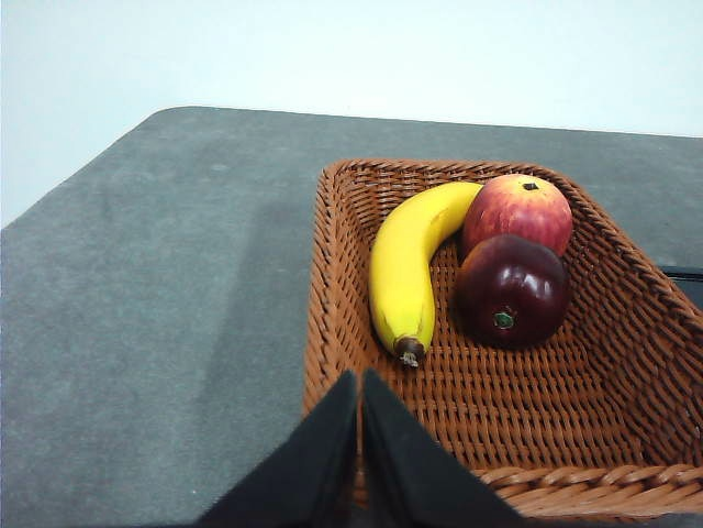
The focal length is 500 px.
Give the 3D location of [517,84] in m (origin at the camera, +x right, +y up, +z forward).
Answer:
(0.211, 0.241, 0.668)

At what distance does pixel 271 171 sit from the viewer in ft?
1.699

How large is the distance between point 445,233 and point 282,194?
0.606 ft

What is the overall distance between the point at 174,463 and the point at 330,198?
0.179 m

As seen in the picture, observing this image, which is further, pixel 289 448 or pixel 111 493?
pixel 111 493

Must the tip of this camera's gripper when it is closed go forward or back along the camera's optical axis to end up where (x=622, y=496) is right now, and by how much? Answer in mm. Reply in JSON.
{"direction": "forward", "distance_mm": 41}

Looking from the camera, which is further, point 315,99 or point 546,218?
point 315,99

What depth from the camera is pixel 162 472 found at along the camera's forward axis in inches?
8.86

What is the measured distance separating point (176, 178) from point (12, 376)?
10.37 inches

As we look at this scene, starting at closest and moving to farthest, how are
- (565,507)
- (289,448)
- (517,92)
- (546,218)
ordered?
(289,448) < (565,507) < (546,218) < (517,92)

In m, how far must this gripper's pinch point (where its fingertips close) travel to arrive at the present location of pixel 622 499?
0.105

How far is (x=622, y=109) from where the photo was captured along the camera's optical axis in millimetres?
686

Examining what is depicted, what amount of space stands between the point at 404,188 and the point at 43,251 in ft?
0.894

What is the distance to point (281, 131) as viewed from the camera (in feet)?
2.058

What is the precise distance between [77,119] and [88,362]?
54.2cm

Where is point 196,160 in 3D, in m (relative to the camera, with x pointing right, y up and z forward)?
(-0.173, 0.111, 0.529)

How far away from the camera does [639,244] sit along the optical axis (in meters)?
0.431

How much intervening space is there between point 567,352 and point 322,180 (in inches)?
7.65

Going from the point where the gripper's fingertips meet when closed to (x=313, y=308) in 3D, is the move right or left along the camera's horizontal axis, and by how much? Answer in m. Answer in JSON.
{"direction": "left", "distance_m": 0.023}

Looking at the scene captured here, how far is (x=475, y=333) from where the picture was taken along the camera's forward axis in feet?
0.959

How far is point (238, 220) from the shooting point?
1.392ft

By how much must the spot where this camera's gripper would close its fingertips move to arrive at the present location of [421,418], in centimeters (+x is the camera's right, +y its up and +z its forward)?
(2.9, -4.7, 12.5)

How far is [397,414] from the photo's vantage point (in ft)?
0.319

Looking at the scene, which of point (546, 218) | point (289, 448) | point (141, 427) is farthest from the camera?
point (546, 218)

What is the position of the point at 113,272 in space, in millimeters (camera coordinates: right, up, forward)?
(-173, -5, 351)

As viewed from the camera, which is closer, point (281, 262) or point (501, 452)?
point (501, 452)

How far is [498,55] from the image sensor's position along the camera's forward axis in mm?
648
